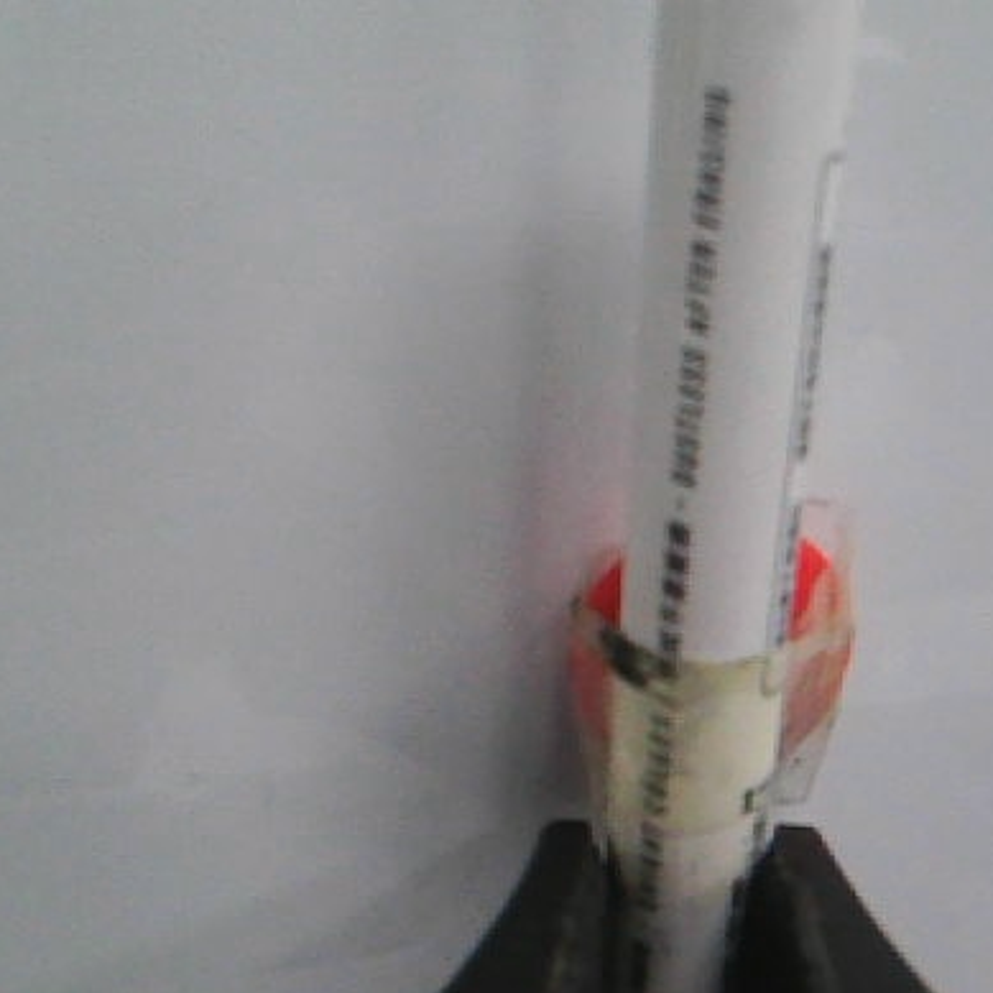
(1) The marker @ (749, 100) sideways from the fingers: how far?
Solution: right: 0.2 inches
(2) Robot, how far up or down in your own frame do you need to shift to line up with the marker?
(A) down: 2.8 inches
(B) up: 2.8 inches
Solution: (B)
